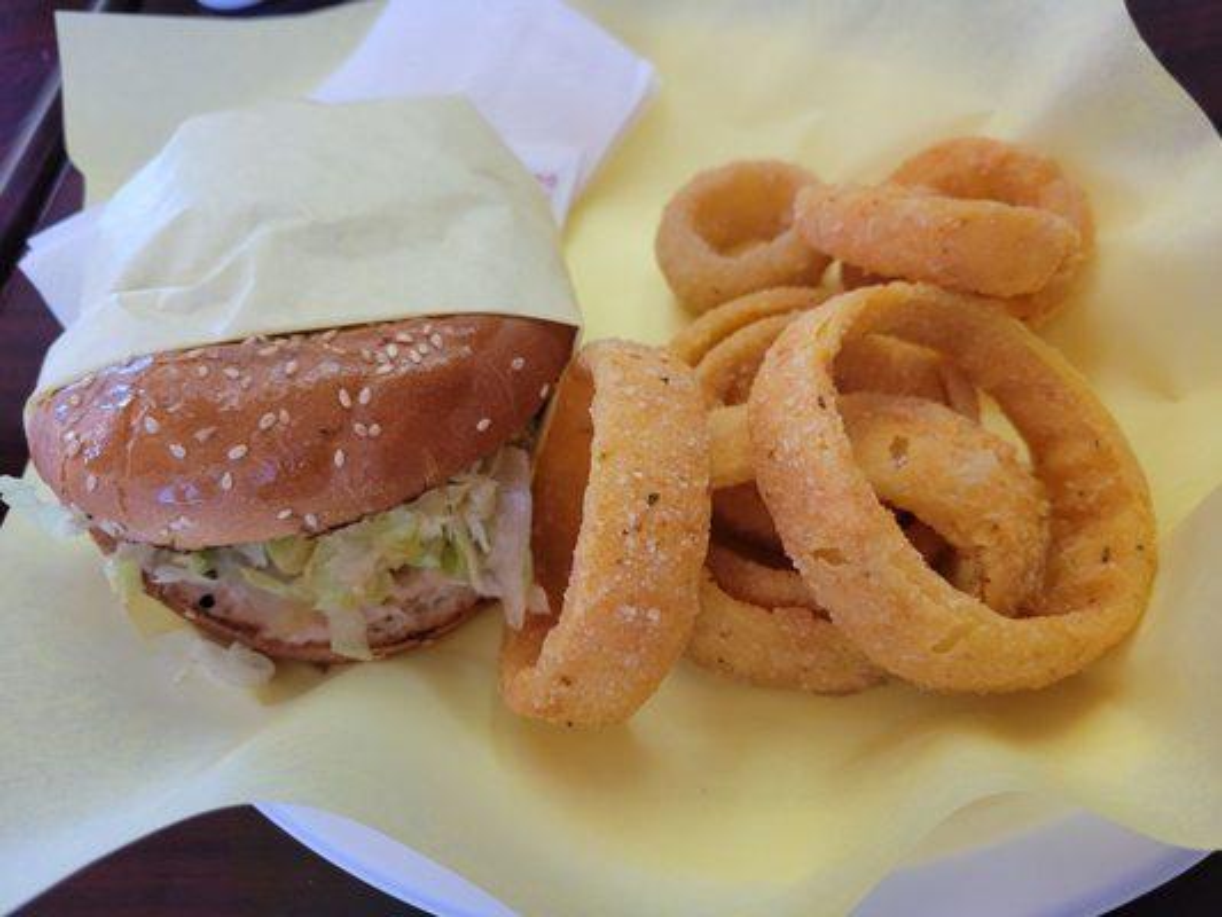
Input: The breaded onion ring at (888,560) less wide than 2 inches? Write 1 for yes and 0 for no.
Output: 0
